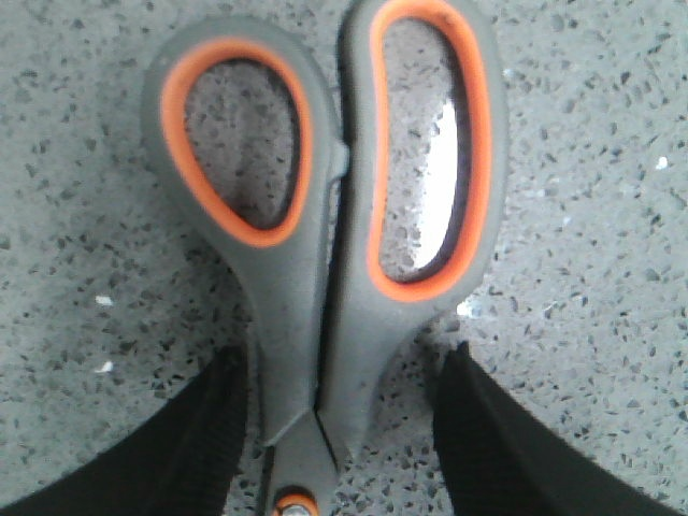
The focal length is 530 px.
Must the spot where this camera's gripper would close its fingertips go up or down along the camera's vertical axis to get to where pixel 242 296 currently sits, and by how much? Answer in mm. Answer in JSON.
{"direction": "up", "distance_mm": 19}

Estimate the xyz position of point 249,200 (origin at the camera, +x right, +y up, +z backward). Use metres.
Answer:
(-0.022, 0.008, -0.124)

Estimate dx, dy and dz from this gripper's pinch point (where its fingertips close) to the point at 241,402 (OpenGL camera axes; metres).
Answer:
(-0.020, 0.000, 0.010)

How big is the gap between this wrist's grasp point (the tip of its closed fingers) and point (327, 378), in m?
0.005

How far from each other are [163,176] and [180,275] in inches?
0.94

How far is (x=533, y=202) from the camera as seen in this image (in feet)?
0.41

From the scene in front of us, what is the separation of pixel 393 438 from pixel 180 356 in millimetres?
55

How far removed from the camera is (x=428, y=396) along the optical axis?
130mm

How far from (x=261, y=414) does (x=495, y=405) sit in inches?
2.22

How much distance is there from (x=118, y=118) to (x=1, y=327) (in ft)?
0.18

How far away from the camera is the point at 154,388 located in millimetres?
127

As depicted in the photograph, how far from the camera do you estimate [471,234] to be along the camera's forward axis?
11.6 centimetres

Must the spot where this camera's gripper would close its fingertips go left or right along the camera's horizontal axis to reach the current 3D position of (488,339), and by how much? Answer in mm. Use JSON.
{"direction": "right", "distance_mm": 35}

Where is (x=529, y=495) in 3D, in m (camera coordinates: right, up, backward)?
(0.023, -0.033, -0.068)

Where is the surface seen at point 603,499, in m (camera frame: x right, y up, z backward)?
(0.032, -0.032, -0.066)

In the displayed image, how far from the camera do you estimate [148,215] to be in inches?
4.84

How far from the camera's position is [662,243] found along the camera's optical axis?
5.02 inches

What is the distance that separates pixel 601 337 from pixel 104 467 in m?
0.11

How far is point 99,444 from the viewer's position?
12.7 cm

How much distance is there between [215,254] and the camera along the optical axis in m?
0.12

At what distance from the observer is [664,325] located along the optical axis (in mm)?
130

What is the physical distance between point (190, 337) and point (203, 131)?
0.05 meters
